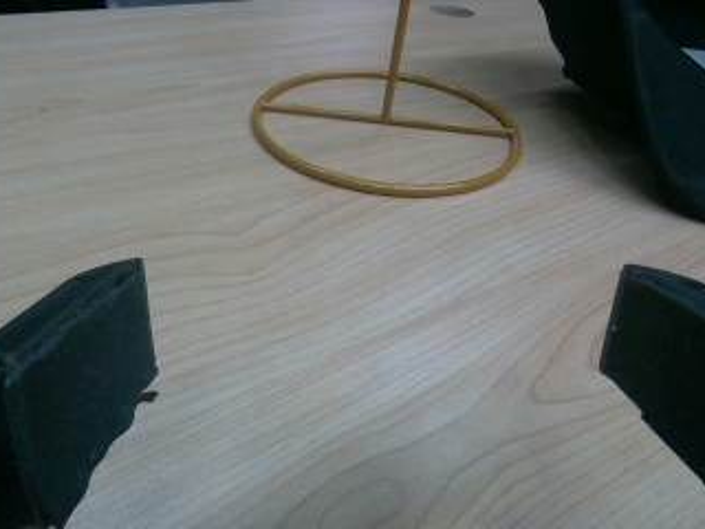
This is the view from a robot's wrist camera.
the depth at the cap near (703, 122)?
A) 16cm B) 24cm
B)
Is the spot at (686, 417) less than 3.6cm from the camera?
A) No B) Yes
A)
am i right that the spot at (554, 300) is further from camera than the spot at (124, 31)
A) Yes B) No
B)
